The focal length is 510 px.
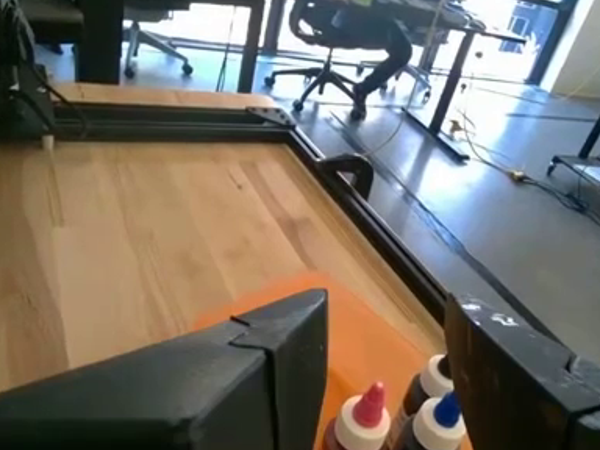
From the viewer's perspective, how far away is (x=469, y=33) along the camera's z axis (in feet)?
8.800

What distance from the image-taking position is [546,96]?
4.586 metres

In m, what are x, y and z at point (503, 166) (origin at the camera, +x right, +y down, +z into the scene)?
(1.266, -0.364, 3.046)

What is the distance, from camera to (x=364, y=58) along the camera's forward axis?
350.2 centimetres

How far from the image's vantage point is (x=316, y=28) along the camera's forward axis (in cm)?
294.1

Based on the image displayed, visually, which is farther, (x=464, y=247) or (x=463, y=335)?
(x=464, y=247)

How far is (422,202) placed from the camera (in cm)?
245.4

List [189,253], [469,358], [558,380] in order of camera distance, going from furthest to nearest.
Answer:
[189,253], [469,358], [558,380]

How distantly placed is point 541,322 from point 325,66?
2132 millimetres

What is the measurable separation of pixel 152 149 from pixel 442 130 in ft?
9.727

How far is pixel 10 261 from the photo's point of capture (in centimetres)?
43.6

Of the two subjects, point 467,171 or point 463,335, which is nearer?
point 463,335

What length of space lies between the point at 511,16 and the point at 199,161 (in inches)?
173.89

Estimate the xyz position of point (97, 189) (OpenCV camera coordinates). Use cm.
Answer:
(-20.8, -3.7, 54.6)

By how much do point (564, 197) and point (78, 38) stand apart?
2.766 meters

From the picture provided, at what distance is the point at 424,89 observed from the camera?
3.475m

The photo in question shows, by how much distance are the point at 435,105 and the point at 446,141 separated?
0.514 metres

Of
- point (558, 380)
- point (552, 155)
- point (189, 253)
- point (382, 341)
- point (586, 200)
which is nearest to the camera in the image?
point (558, 380)

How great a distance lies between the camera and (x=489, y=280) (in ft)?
6.625

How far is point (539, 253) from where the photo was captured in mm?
2287

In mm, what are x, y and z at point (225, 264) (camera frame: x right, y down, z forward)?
(-69, 37, 488)

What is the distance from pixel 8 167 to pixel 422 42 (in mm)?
2967

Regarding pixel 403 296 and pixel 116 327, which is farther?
pixel 403 296
